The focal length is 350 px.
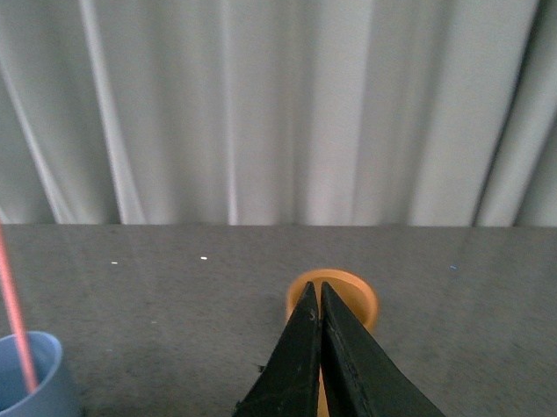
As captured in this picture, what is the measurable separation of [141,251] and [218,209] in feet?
0.531

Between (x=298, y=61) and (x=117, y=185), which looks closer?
(x=298, y=61)

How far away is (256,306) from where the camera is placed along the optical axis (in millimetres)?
478

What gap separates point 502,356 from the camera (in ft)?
1.340

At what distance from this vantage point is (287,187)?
2.096ft

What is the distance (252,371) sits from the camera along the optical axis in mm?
394

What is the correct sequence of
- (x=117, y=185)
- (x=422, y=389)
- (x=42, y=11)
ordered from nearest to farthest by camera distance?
1. (x=422, y=389)
2. (x=42, y=11)
3. (x=117, y=185)

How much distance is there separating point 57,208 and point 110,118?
0.748 feet

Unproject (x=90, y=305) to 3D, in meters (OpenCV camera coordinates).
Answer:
(-0.261, 0.136, 0.481)

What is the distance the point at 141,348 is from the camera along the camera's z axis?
0.420 meters

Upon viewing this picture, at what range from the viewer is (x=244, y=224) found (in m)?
0.657

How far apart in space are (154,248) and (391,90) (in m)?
0.461

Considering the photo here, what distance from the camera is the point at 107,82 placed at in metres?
0.499

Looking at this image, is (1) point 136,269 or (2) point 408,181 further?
(2) point 408,181

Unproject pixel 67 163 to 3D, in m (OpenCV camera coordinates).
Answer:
(-0.357, -0.076, 0.587)

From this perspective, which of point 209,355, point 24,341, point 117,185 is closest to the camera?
point 24,341

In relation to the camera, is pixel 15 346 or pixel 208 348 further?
pixel 208 348

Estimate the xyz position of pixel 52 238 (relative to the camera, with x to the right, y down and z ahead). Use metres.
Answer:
(-0.404, 0.053, 0.618)

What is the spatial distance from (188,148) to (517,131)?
553mm

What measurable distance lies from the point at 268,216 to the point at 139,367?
337mm

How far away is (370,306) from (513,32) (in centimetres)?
45.2

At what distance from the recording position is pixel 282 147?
0.588 metres

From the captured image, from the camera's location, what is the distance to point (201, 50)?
0.528 metres
